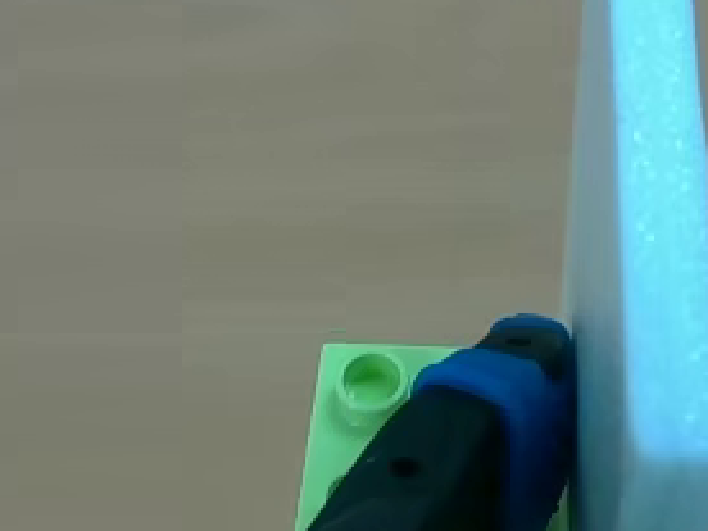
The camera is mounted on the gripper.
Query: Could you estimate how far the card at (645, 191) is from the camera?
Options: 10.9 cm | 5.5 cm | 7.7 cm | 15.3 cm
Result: 7.7 cm
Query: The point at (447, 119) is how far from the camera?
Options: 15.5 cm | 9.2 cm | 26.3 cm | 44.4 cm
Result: 26.3 cm
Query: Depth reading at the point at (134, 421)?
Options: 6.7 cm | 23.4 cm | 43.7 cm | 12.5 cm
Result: 23.4 cm
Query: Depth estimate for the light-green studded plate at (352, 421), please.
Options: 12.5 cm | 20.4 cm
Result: 12.5 cm
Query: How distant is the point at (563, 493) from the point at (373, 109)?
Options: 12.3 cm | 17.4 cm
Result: 17.4 cm
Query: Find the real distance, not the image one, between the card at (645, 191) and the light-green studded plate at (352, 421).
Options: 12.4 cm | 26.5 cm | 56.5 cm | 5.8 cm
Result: 5.8 cm
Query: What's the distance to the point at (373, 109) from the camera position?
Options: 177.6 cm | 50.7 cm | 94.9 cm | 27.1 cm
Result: 27.1 cm
